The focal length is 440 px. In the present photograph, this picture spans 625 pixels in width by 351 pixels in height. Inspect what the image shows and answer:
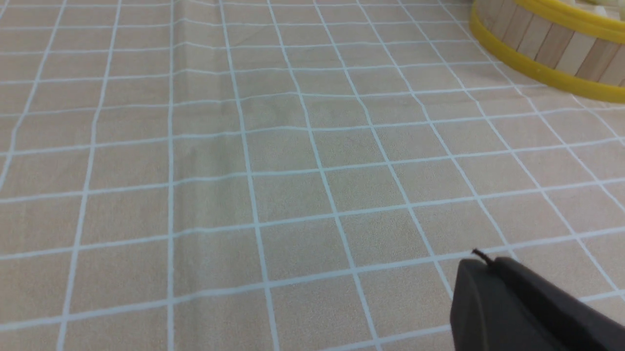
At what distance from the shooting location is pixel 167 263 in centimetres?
23.5

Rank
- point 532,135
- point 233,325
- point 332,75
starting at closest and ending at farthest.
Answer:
point 233,325, point 532,135, point 332,75

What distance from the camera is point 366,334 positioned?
0.218 m

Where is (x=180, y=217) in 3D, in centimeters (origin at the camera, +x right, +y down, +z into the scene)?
(-7.8, 2.1, 25.6)

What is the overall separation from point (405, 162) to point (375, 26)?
194 millimetres

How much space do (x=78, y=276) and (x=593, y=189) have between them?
32.4 cm

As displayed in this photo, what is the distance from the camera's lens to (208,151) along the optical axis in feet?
0.968

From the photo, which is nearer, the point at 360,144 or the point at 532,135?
the point at 360,144

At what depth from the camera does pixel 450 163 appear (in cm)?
31.1

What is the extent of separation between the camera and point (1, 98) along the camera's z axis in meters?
0.314

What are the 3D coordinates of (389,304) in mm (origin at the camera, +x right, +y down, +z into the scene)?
(39, 65, 230)

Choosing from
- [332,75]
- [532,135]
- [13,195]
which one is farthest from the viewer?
[332,75]

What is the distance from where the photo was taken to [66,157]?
0.280 m

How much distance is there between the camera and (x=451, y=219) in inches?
10.79

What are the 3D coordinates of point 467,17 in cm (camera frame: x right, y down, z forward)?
(16.3, -17.5, 47.5)

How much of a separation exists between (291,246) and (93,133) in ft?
0.519

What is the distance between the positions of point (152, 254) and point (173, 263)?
13mm

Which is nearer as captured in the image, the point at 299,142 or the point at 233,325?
the point at 233,325

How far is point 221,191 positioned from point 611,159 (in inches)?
11.21

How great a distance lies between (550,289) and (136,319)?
0.609 ft

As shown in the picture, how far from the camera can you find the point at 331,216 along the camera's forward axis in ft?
0.877

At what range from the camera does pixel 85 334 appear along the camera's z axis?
0.677ft

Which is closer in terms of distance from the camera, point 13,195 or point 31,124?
point 13,195
